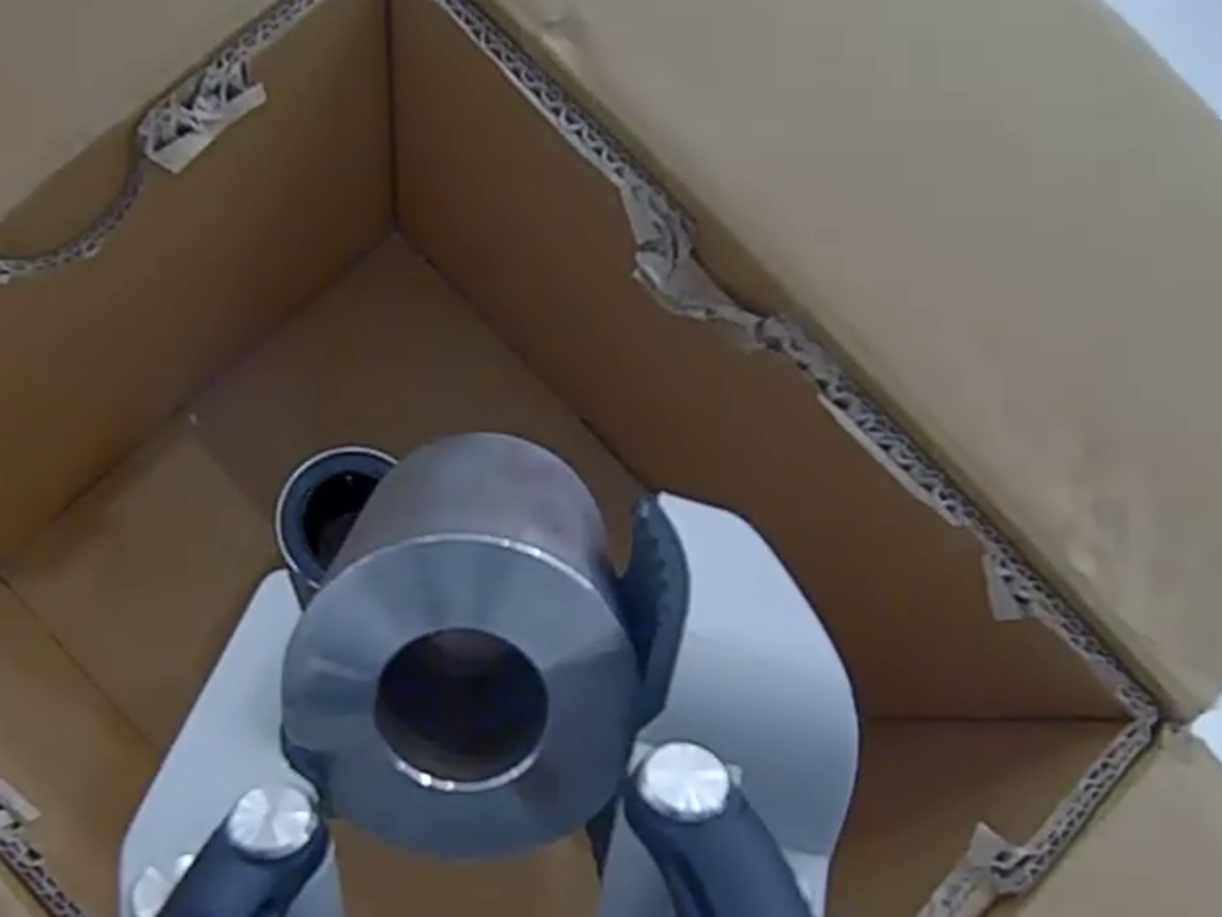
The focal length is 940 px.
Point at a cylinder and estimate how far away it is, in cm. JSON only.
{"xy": [458, 681], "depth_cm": 10.2}
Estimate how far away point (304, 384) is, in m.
0.382
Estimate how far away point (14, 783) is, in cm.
23.3
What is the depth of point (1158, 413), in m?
0.232
